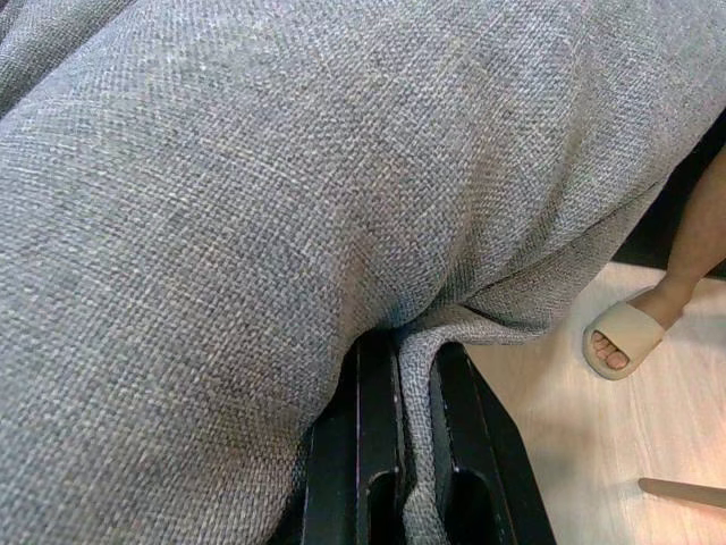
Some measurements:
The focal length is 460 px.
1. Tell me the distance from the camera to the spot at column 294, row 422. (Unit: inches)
2.6
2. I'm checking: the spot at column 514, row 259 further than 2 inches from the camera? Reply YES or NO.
YES
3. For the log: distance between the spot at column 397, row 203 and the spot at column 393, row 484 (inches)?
1.5
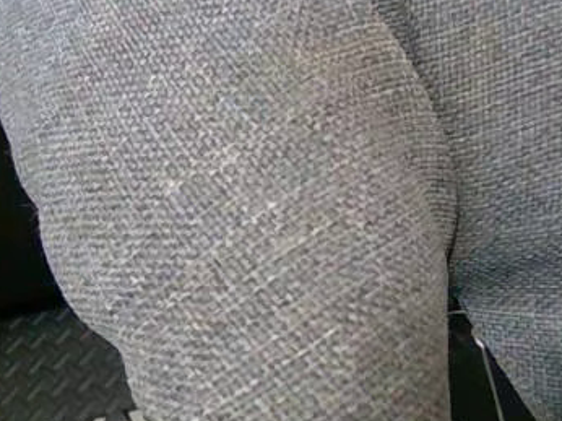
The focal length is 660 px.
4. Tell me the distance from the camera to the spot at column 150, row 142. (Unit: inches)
2.7
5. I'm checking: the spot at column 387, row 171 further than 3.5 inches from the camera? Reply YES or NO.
NO
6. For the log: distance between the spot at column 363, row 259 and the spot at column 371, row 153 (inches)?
0.5
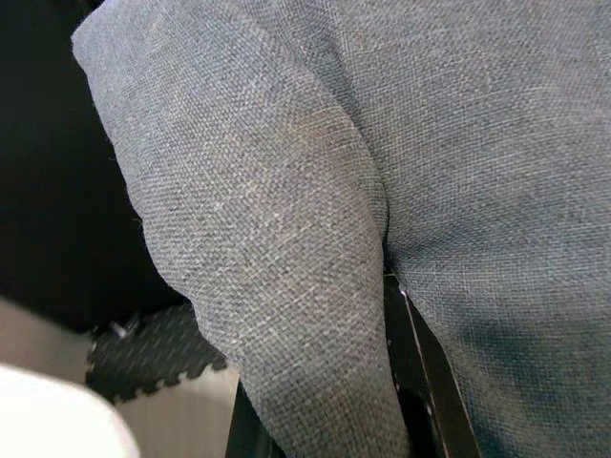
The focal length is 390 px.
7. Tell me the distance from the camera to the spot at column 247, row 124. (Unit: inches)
2.8
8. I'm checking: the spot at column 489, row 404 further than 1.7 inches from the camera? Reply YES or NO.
YES
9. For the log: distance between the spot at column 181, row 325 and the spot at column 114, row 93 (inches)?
31.0
